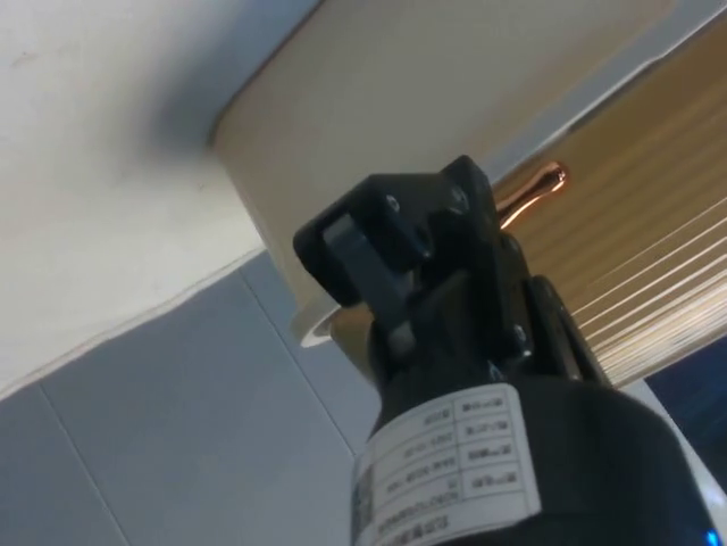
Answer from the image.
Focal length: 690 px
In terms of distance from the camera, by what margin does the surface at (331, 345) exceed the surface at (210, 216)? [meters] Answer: 0.77 meters
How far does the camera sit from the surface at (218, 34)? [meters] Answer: 0.34 meters
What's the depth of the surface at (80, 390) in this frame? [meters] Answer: 1.27 meters
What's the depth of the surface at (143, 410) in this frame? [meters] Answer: 1.27 meters
